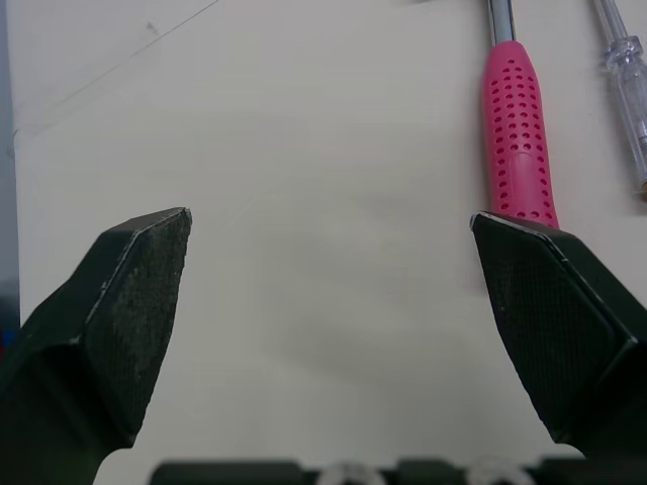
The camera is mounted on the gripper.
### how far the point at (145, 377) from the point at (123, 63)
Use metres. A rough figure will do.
About 0.24 metres apart.

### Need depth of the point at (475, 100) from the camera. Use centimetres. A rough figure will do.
Roughly 19 centimetres from the viewpoint.

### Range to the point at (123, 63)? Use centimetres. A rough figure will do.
It's 25 centimetres away.

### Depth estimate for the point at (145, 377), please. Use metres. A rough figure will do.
0.07 metres from the camera.

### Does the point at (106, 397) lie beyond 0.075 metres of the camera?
no

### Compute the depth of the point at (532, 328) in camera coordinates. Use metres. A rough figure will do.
Approximately 0.07 metres.

